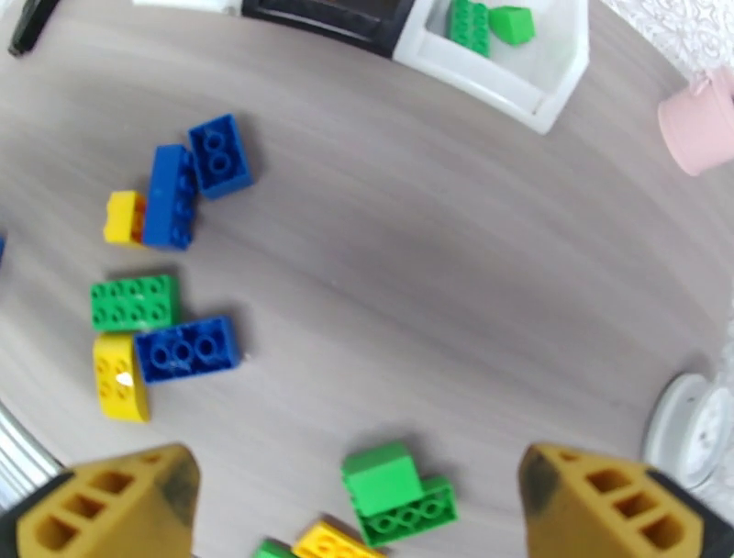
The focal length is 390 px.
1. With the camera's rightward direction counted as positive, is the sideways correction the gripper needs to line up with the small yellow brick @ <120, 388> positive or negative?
negative
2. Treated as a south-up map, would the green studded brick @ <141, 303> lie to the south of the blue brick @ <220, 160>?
no
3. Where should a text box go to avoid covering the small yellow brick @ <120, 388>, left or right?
right
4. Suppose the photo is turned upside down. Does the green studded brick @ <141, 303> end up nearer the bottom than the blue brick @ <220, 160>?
no
